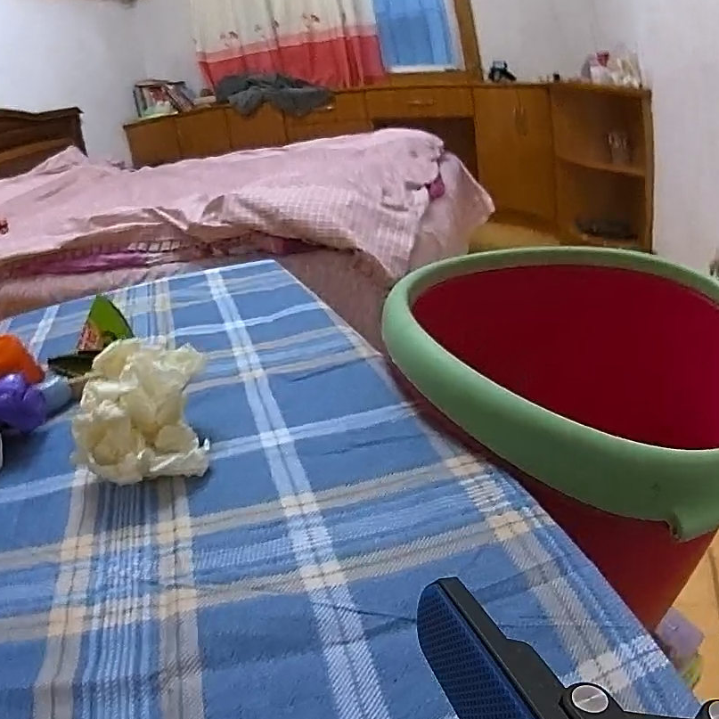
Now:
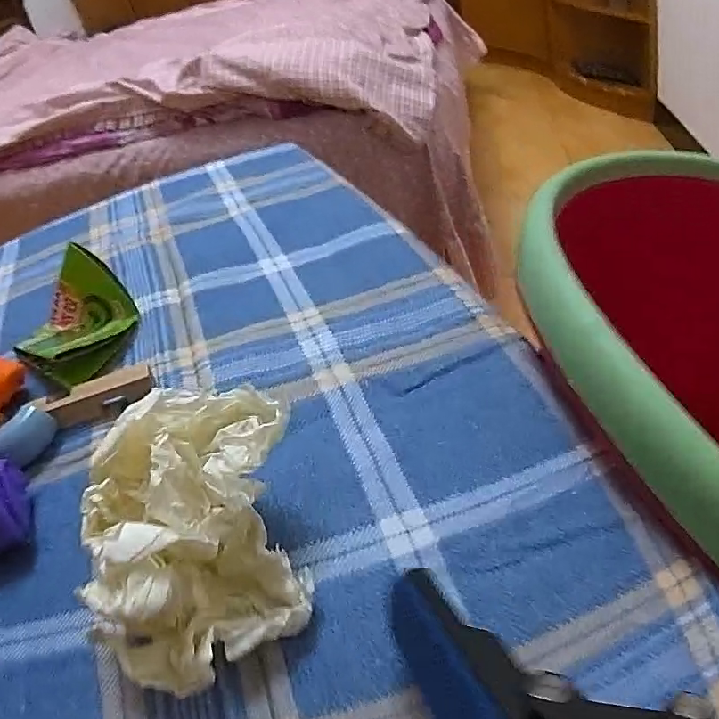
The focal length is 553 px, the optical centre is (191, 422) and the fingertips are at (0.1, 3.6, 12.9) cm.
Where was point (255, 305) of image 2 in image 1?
[213, 343]
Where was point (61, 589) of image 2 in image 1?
[55, 468]
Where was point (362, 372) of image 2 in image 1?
[271, 372]
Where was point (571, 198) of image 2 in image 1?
[443, 279]
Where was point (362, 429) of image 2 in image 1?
[261, 396]
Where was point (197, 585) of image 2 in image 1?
[140, 441]
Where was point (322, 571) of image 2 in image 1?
[219, 454]
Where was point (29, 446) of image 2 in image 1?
[51, 399]
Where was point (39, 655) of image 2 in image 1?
[34, 496]
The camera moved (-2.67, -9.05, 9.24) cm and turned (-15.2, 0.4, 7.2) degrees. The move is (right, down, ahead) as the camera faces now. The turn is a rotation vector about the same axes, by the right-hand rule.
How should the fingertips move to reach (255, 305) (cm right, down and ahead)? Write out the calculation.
In image 1: (213, 343)
Lens distortion: small
Without the rotation = (213, 343) rotated by (15.2, -0.4, -7.2) degrees = (190, 182)
Shift in y = 182 - 305 = -123 px
Pixels from centre = 182 - 422 = -240 px
Depth = (focal length · move down - pixels from centre · move ahead) / shift = (553 · (-9.05) - (-240) · 9.24) / (-123) = (-5004.65 - (-2217.6)) / (-123) = -2787.05 / (-123) = 22.7 cm
Right of the camera = (x - centre x) · depth / focal length = (255 - 191) · 22.7 / 553 = 2.6 cm
Down from the camera = (y - centre y) · depth / focal length = (305 - 422) · 22.7 / 553 = -4.8 cm
From the fingertips = (right, down, depth) - fingertips = (2.6, -4.8, 22.7) - (0.1, 3.6, 12.9) = (2.5, -8.4, 9.8) cm
Is that point where the fingertips would close? no
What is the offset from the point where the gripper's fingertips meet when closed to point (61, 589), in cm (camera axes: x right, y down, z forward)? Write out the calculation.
In image 1: (55, 468)
Lens distortion: small
Without the rotation = (55, 468) rotated by (15.2, -0.4, -7.2) degrees = (47, 338)
Shift in y = 338 - 589 = -251 px
Pixels from centre = 338 - 422 = -84 px
Depth = (focal length · move down - pixels from centre · move ahead) / shift = (553 · (-9.05) - (-84) · 9.24) / (-251) = (-5004.65 - (-776.16)) / (-251) = -4228.49 / (-251) = 16.8 cm
Right of the camera ≈ -4.2 cm
Down from the camera ≈ 5.3 cm
From the fingertips = (right, down, depth) - fingertips = (-4.2, 5.3, 16.8) - (0.1, 3.6, 12.9) = (-4.3, 1.7, 3.9) cm
Is that point where the fingertips would close? no
